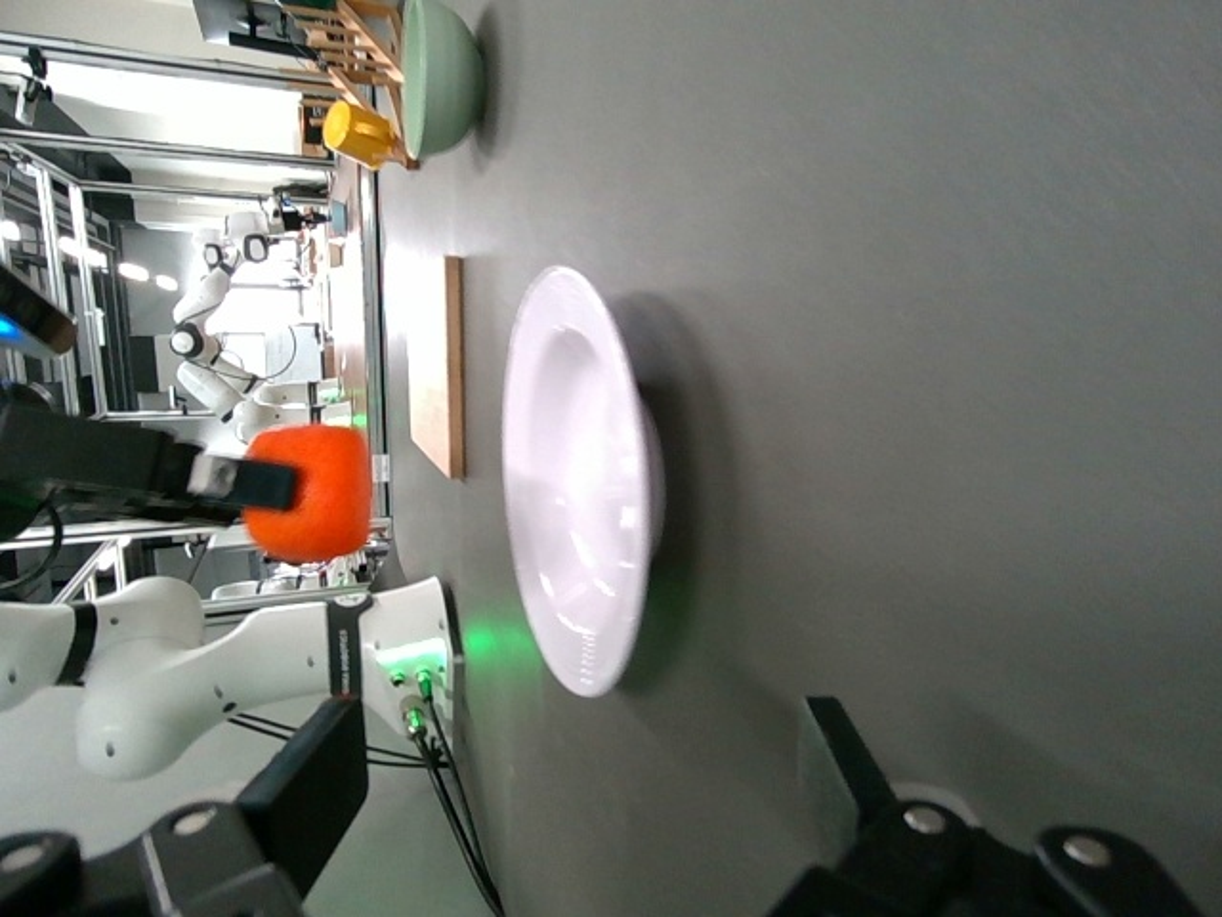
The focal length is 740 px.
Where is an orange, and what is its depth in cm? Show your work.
Location: (312, 491)
Edges: (307, 425), (307, 562)
Size in pixels = 562 − 425 = 137 px
True size ≈ 9.0 cm
Distance from the camera = focal length × true size ÷ size in pixels = 740 × 9.0 ÷ 137 = 48.6 cm
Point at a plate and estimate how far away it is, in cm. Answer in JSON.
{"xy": [583, 507], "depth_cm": 42.0}
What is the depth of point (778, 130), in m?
0.26
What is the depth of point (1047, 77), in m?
0.17
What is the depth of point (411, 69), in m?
0.68
